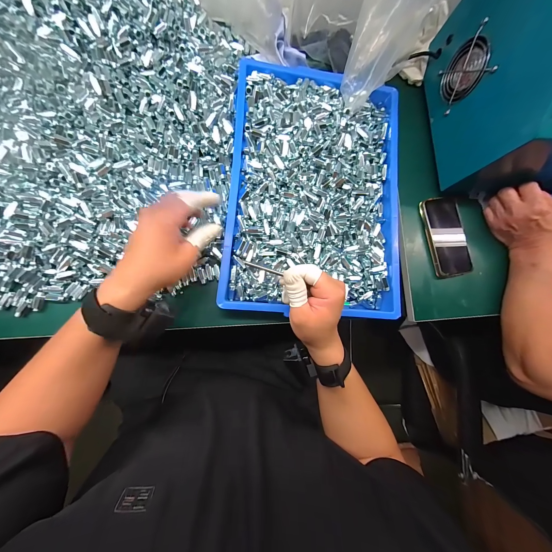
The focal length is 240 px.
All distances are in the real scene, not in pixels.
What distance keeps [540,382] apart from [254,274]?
0.500m

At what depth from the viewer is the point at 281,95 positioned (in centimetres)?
40.9

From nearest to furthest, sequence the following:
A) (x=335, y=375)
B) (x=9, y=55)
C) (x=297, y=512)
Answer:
1. (x=297, y=512)
2. (x=335, y=375)
3. (x=9, y=55)

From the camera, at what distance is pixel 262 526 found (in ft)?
0.607

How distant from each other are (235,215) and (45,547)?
353 mm

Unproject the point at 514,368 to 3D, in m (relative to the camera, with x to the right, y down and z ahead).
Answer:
(0.429, 0.166, 0.429)

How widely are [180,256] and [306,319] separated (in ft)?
0.540

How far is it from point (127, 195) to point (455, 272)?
1.933 feet

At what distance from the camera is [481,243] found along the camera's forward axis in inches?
18.79

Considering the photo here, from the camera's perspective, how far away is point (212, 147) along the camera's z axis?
40.6cm

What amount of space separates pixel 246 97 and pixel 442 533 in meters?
0.604

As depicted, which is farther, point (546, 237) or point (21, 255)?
point (546, 237)

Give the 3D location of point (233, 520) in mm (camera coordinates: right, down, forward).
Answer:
(-32, 188, 183)

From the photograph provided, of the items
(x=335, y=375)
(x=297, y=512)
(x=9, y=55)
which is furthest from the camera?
(x=9, y=55)

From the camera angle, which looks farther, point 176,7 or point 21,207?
point 176,7

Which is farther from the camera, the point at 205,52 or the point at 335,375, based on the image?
the point at 205,52

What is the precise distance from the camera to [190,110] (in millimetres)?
394

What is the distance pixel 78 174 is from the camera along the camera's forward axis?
1.149ft

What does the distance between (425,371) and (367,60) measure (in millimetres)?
823

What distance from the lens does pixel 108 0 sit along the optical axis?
0.382 metres

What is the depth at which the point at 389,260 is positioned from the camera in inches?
15.94

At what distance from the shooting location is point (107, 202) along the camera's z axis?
0.356m

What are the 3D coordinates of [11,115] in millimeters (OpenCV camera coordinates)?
(-401, -242, 361)
